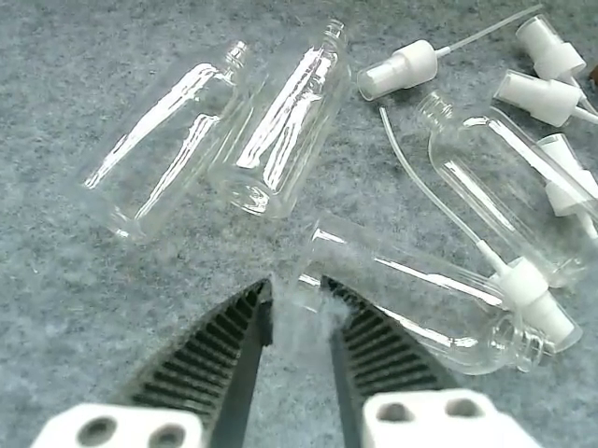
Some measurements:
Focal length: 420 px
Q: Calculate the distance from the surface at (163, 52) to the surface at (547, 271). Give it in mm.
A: 240 mm.
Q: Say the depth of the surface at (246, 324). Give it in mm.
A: 113 mm.
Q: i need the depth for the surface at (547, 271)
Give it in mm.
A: 213 mm.
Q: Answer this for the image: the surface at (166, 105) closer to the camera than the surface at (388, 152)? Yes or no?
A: Yes.
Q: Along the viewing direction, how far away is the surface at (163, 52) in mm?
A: 245 mm.
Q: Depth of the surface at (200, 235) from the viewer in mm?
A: 204 mm.
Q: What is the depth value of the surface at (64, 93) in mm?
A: 228 mm.
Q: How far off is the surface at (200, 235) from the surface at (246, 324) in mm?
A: 99 mm.
